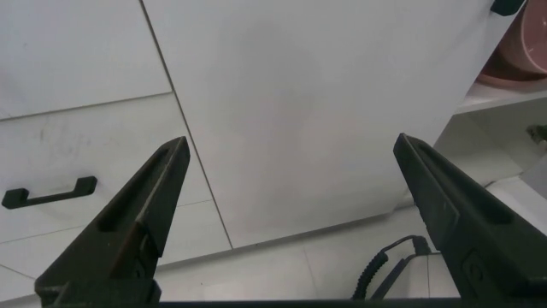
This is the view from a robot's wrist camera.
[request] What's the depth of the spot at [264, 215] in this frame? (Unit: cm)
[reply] 51
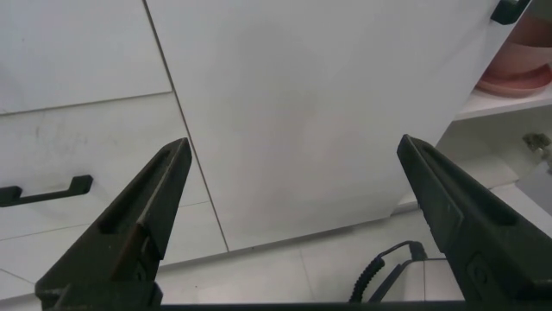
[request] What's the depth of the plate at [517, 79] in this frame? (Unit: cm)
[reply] 48
